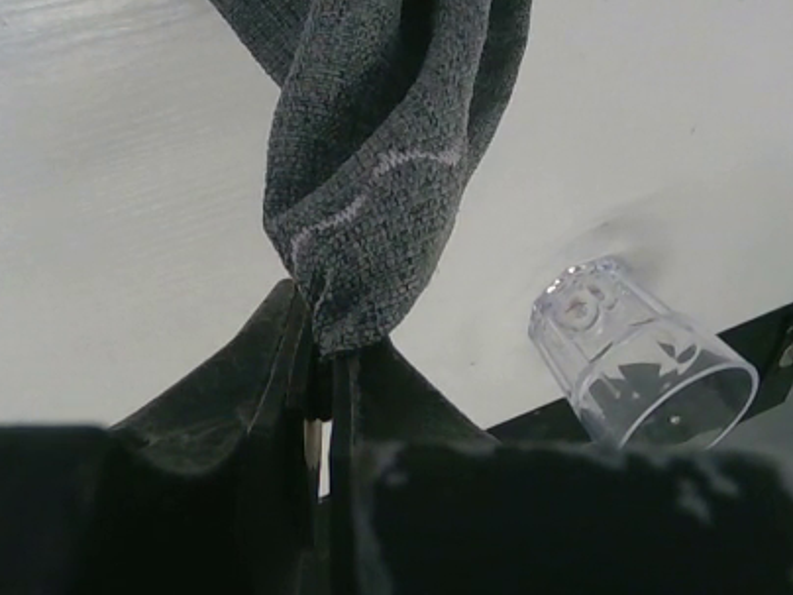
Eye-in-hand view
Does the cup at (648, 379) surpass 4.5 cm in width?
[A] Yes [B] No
A
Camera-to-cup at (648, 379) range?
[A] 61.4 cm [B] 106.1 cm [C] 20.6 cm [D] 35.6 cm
D
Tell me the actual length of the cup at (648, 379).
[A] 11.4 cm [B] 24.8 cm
A
